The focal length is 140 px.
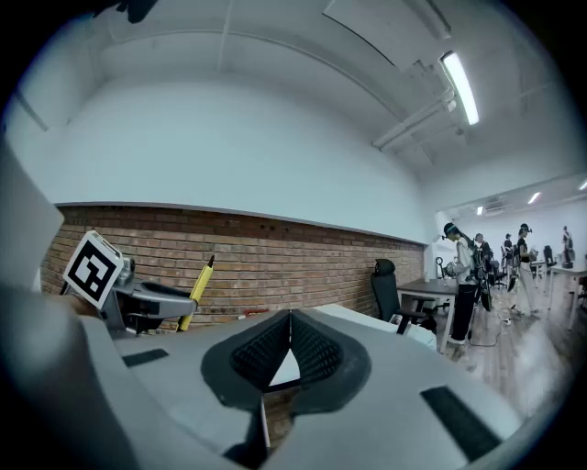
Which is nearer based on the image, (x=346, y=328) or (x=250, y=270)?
(x=346, y=328)

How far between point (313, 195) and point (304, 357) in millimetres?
1039

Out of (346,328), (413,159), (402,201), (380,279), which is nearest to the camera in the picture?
(346,328)

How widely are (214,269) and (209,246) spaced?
0.149 m

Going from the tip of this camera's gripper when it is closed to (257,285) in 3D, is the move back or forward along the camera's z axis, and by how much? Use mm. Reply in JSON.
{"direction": "forward", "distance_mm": 786}

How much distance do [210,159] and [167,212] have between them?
449 mm

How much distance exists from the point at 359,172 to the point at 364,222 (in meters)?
0.580

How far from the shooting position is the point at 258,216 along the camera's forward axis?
0.879 metres

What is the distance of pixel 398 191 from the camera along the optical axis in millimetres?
1685

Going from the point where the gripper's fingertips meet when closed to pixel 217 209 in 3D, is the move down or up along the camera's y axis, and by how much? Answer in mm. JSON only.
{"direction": "up", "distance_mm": 220}

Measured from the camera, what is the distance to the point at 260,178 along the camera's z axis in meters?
0.872

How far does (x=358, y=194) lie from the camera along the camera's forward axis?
125.4 cm

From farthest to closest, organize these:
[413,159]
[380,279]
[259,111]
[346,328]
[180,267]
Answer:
[413,159] → [380,279] → [259,111] → [180,267] → [346,328]

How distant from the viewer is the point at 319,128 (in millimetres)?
1205

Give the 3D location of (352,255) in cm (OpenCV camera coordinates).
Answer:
(56.9, 17.7, 128.1)

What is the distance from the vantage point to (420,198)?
2133 mm

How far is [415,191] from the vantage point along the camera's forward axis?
2.077 m

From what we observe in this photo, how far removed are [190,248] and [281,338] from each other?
91.9cm

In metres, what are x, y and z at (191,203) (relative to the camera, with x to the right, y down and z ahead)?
(-0.594, -0.198, 0.682)

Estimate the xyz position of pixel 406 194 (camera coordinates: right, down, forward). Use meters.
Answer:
(1.815, -0.699, 1.817)

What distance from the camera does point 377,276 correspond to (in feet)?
3.873

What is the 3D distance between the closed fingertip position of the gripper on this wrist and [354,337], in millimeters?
59

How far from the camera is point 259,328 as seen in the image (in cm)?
7.9

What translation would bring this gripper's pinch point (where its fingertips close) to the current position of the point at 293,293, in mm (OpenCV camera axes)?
(6, 363, 883)

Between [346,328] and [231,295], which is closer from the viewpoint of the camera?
[346,328]

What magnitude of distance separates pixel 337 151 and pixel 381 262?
3.920ft

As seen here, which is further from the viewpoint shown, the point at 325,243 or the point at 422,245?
the point at 422,245
